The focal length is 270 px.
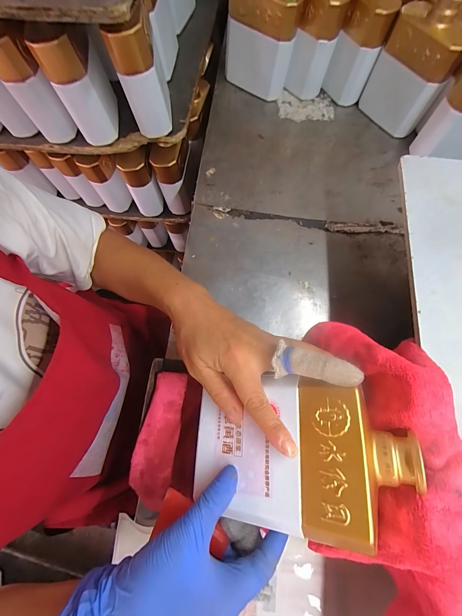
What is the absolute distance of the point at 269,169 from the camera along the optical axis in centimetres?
44.7

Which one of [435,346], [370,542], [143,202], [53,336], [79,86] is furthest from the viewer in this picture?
[143,202]

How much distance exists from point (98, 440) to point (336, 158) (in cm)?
54.3

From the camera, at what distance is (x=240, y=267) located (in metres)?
0.388

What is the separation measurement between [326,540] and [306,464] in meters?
0.046

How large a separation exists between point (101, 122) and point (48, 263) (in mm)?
273

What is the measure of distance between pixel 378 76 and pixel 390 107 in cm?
5.1

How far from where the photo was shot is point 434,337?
23.9 cm

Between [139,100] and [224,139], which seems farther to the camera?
[224,139]

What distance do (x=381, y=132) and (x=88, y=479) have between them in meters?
0.688

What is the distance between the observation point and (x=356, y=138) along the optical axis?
46.7 cm

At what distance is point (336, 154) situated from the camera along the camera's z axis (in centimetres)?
45.8

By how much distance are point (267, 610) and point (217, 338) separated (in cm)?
28.3

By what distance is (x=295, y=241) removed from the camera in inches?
16.02

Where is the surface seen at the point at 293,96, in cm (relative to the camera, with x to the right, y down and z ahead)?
(11.7, -39.6, 50.1)

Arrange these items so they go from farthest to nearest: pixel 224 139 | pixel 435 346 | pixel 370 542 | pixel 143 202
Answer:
pixel 143 202, pixel 224 139, pixel 435 346, pixel 370 542

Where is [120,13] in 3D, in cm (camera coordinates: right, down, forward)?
(-10.8, -28.8, 26.2)

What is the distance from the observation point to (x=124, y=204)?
0.599m

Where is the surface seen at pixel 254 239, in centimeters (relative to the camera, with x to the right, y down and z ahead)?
(3.6, -10.4, 40.7)

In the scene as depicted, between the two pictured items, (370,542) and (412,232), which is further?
(412,232)

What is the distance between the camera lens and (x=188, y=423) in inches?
10.70

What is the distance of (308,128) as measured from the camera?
1.569 ft

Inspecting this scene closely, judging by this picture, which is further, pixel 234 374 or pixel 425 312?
pixel 425 312
